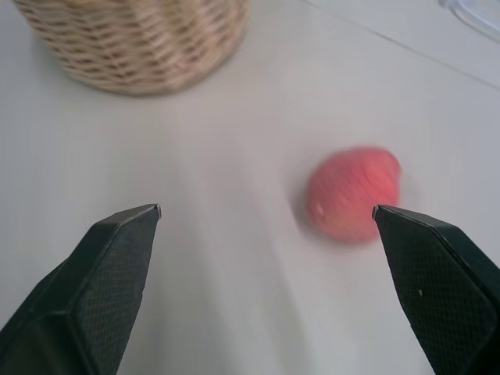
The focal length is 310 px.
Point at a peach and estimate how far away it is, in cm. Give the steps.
Location: (353, 193)
Edges: (304, 195), (400, 195)
Span in pixels = 400 − 304 = 96 px
True span ≈ 5.6 cm
Distance from the camera = focal length × true span ÷ span in pixels = 310 × 5.6 ÷ 96 = 18.1 cm
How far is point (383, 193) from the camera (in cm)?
17.5
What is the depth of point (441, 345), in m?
0.067
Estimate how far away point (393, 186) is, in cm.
17.8
